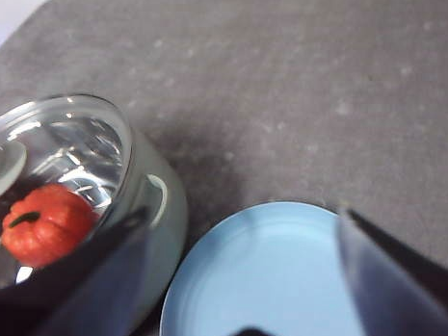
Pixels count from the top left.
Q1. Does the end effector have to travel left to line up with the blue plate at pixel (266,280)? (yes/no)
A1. No.

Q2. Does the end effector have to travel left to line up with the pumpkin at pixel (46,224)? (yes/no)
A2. Yes.

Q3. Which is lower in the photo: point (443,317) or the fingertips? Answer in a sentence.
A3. In the photo, point (443,317) appears lower than the fingertips.

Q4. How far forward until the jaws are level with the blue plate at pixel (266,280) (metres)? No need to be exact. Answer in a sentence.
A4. For the fingertips to be even with the blue plate at pixel (266,280), the arm must advance 0.21 metres.

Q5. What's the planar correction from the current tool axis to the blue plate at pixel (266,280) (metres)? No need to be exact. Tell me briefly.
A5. Move 0.02 metres right and 0.20 metres down.

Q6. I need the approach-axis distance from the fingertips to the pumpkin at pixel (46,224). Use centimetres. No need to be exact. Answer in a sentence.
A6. The along-axis distance from the fingertips to the pumpkin at pixel (46,224) works out to 22 centimetres.

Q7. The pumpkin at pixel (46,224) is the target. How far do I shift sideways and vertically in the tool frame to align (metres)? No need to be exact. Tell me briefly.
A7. You'd move 0.18 metres left and 0.14 metres down.

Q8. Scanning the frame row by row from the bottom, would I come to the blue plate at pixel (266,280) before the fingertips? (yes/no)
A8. Yes.

